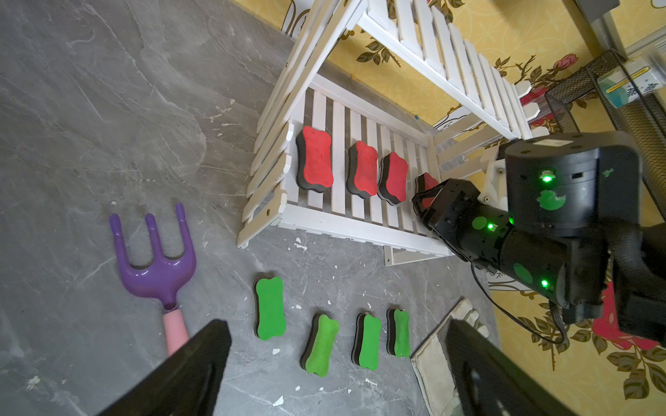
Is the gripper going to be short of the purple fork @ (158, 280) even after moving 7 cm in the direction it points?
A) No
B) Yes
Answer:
B
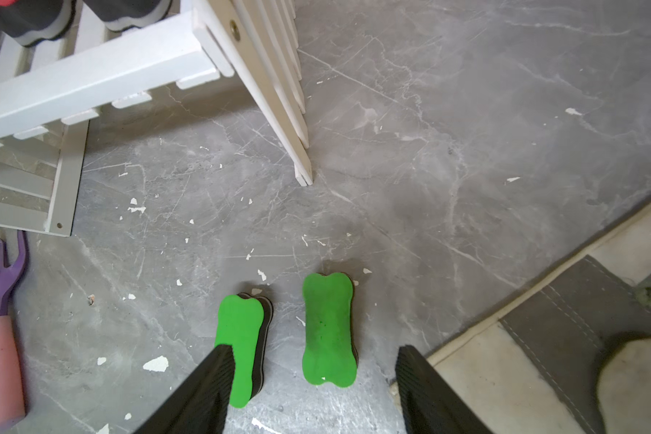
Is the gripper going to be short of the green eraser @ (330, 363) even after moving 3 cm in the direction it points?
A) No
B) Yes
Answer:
B
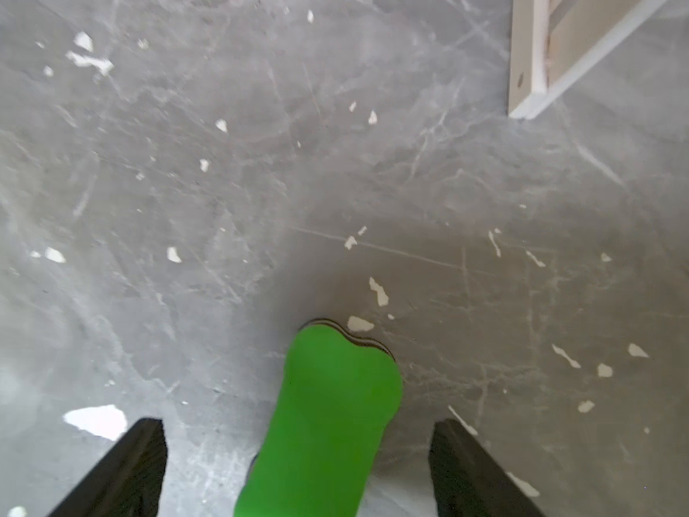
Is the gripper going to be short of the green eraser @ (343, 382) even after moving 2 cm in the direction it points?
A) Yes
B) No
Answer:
A
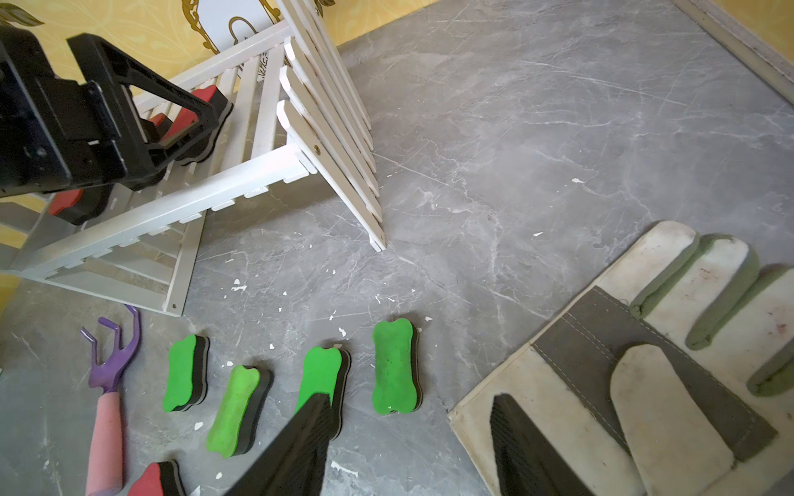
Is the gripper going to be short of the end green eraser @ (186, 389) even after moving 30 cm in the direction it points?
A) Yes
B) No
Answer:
B
